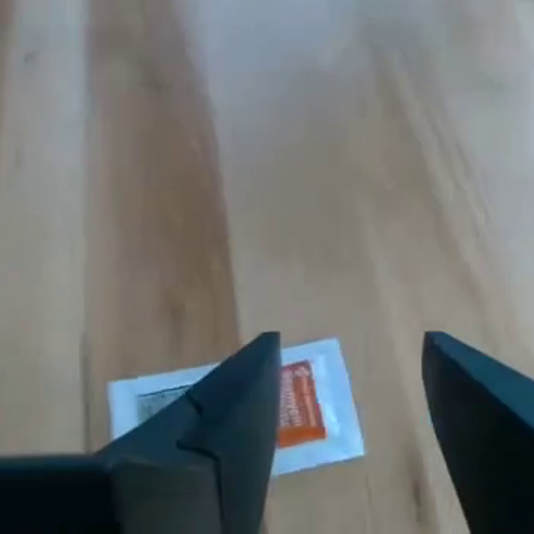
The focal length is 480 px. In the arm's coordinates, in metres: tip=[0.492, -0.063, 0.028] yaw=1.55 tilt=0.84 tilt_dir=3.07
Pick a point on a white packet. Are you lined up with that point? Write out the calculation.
White packet: pixel (319, 432)
Where the gripper would land, going straight down: (339, 383)
Offset right in the image ≈ -0.006 m
Offset up in the image ≈ -0.013 m
Image right, in the arm's axes = (cos(yaw), sin(yaw)) = (cos(1.55), sin(1.55)) = (0.021, 1.000)
Image up, in the arm's axes = (-sin(yaw), cos(yaw)) = (-1.000, 0.021)
Move = offset right · image right + offset up · image up = -0.006 · (0.021, 1.000) + (-0.013) · (-1.000, 0.021) = (0.013, -0.006) m
Target = tip + move = (0.492, -0.063) + (0.013, -0.006) = (0.505, -0.069) m
Distance to move = √(0.013² + (-0.006)²) = 0.014 m
Lined up (within 0.02 m)? 0.014 < 0.02, so yes
